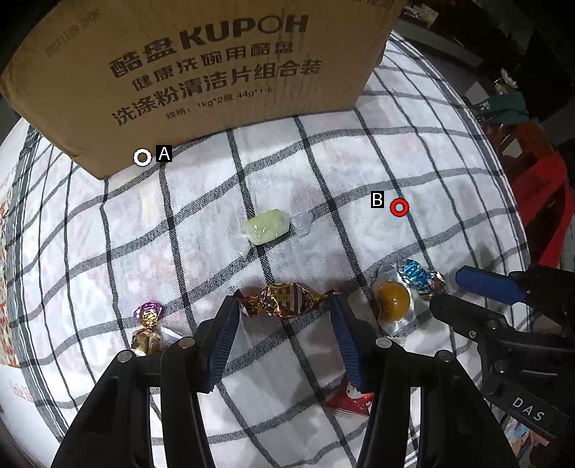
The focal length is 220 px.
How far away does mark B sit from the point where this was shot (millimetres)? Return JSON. {"estimate_mm": 155}
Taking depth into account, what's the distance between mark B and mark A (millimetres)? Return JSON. {"estimate_mm": 206}
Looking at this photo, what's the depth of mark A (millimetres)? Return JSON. {"estimate_mm": 138}
